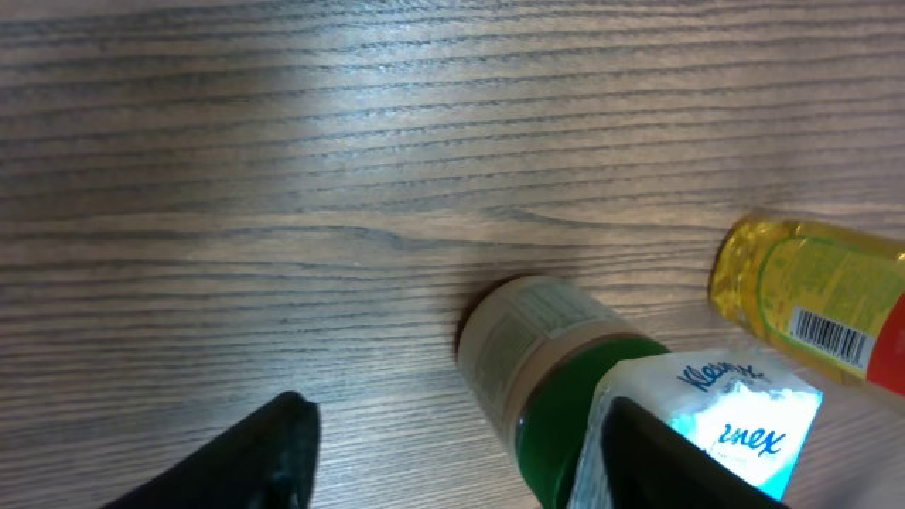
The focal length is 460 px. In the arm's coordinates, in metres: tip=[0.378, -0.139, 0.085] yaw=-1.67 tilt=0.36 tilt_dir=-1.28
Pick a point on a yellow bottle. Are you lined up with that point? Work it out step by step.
Yellow bottle: at (809, 276)
Spot straight below the gripper: (371, 270)
Error right in the image ≈ 0.184 m
Error up in the image ≈ -0.008 m
Image right, in the arm's axes = (cos(yaw), sin(yaw)) = (cos(-1.67), sin(-1.67)) = (-0.099, -0.995)
Image up, in the arm's axes = (-sin(yaw), cos(yaw)) = (0.995, -0.099)
Move = error right × image right + error up × image up = 0.184 × (-0.099, -0.995) + (-0.008) × (0.995, -0.099) = (-0.026, -0.182) m
Goal = tip + move = (0.378, -0.139) + (-0.026, -0.182) = (0.352, -0.321) m
Length of the move = √((-0.026)² + (-0.182)²) = 0.184 m
Lined up (within 0.02 m)? 0.184 ≥ 0.02, so no
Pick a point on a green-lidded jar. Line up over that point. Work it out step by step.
Green-lidded jar: at (545, 340)
Spot straight below the gripper: (371, 270)
Error right in the image ≈ 0.052 m
Error up in the image ≈ -0.015 m
Image right, in the arm's axes = (cos(yaw), sin(yaw)) = (cos(-1.67), sin(-1.67)) = (-0.099, -0.995)
Image up, in the arm's axes = (-sin(yaw), cos(yaw)) = (0.995, -0.099)
Move = error right × image right + error up × image up = 0.052 × (-0.099, -0.995) + (-0.015) × (0.995, -0.099) = (-0.020, -0.050) m
Goal = tip + move = (0.378, -0.139) + (-0.020, -0.050) = (0.358, -0.189) m
Length of the move = √((-0.020)² + (-0.050)²) = 0.054 m
Already lined up (within 0.02 m)? 0.054 ≥ 0.02, so no
